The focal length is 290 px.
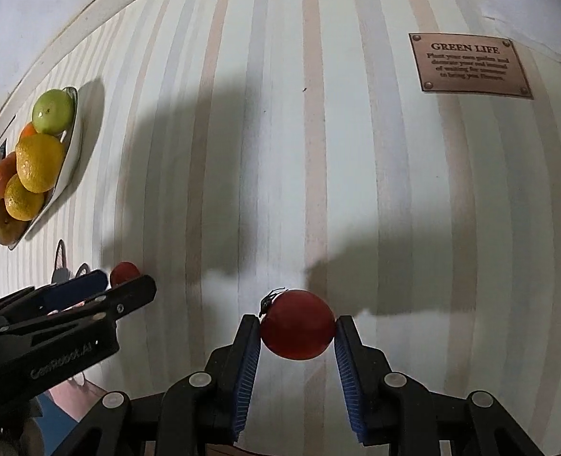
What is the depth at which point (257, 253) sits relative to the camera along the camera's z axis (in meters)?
0.173

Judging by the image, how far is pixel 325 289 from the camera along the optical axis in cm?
15.6

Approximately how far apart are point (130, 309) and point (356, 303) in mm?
131

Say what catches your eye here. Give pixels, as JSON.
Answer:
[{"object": "stem", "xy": [267, 302]}]

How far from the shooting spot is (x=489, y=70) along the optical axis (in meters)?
0.129

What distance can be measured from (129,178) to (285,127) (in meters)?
0.141

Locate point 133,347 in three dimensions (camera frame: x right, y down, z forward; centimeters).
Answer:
(-12.4, 9.6, 20.9)

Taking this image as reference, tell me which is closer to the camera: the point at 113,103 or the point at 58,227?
the point at 113,103

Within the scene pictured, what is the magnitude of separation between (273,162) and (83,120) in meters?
0.264

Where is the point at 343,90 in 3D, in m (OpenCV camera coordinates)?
(0.037, -0.084, 0.163)

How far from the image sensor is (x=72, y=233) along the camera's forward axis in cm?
25.8

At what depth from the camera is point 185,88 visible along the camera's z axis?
0.693ft

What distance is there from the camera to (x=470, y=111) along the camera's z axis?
5.27 inches

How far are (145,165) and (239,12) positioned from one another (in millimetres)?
153

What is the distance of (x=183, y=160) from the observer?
20.2cm

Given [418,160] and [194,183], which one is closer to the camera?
[418,160]

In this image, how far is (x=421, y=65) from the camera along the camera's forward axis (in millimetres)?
146
